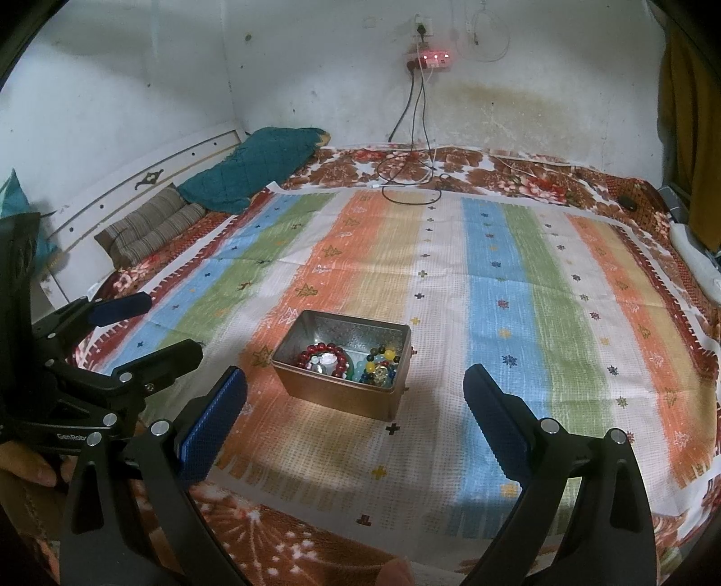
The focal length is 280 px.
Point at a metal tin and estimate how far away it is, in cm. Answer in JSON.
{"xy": [356, 334], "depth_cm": 35.1}
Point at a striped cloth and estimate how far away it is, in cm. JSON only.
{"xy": [554, 298], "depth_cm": 40.1}
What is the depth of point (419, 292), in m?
0.45
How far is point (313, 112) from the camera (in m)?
1.04
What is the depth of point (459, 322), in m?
0.39
